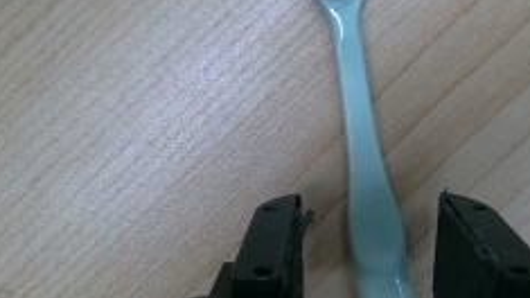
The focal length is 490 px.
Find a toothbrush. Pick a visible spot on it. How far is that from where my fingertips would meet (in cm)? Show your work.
Where the fingertips would meet: at (362, 240), depth ≈ 11.4 cm
Toothbrush: at (373, 217), depth ≈ 11.1 cm
Forward = object depth - fingertip depth = 11.1 - 11.4 = -0.3 cm
Right of the fingertips ≈ 0.2 cm
Down from the fingertips ≈ -0.5 cm
Distance = √(forward² + right² + down²) = √((-0.3)² + 0.2² + (-0.5)²) = 0.6 cm
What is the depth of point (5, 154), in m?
0.114
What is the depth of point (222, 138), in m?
0.113
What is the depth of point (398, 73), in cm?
10.9
